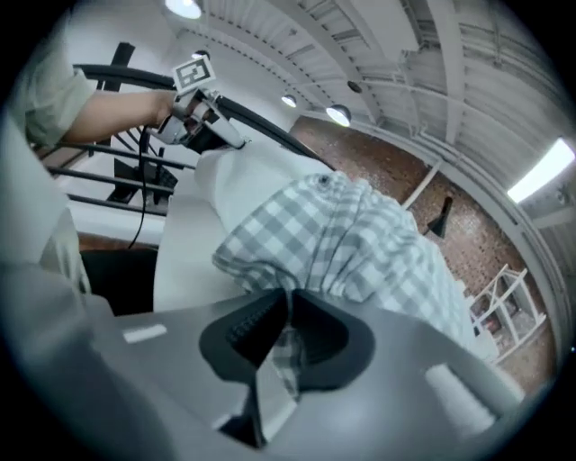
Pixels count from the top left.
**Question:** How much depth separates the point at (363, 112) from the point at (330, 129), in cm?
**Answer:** 93 centimetres behind.

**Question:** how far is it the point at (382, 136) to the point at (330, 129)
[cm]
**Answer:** That's roughly 187 centimetres.

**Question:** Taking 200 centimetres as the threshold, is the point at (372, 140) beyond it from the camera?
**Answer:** Yep

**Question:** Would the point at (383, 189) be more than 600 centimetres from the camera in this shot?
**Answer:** Nope

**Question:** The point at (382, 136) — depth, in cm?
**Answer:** About 255 centimetres from the camera.

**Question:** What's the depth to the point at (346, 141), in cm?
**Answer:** 337 centimetres.

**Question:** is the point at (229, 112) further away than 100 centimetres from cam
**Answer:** Nope

